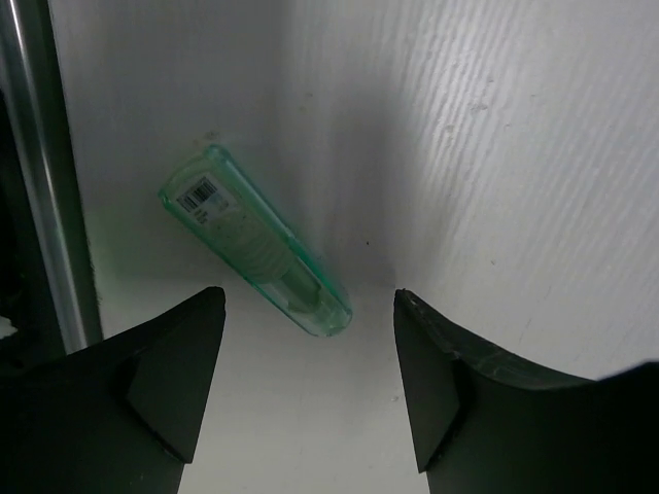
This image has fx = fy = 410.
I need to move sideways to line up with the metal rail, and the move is 9 cm left.
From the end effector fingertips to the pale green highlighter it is 3 cm.
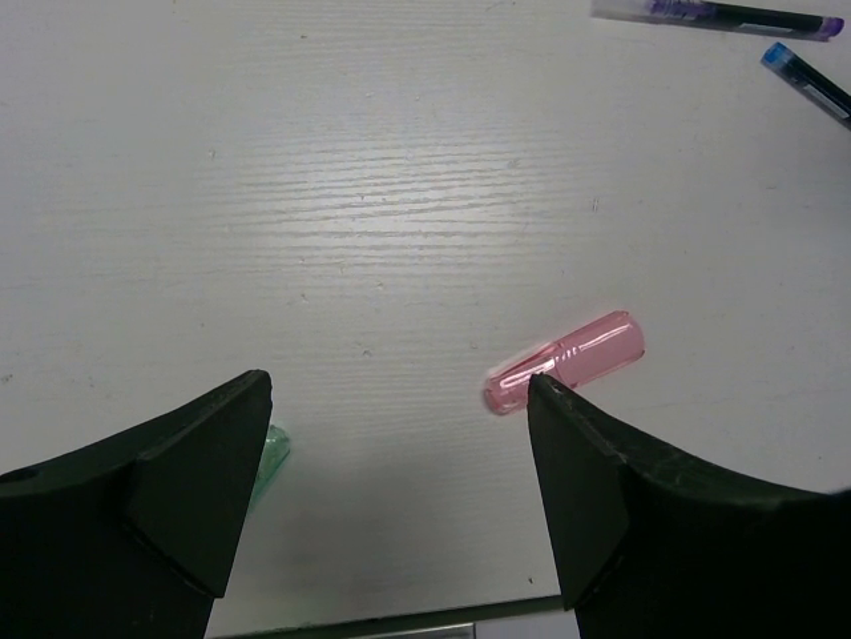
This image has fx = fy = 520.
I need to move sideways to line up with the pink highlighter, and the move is 8 cm right.
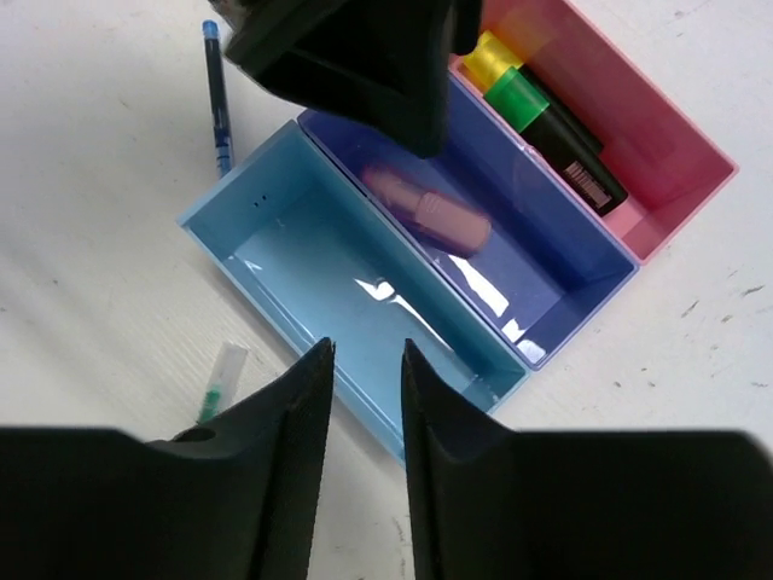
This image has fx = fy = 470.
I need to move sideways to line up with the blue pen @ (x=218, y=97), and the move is 10 cm left.
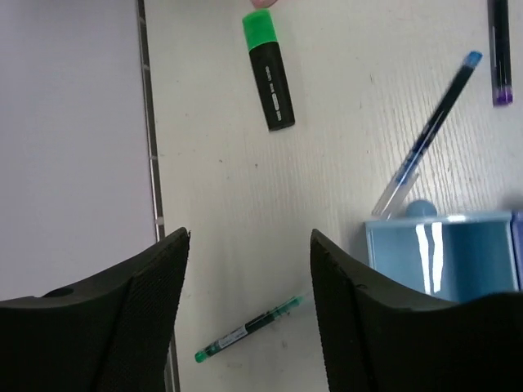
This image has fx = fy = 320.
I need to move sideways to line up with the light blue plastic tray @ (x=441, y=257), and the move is 14 cm right.
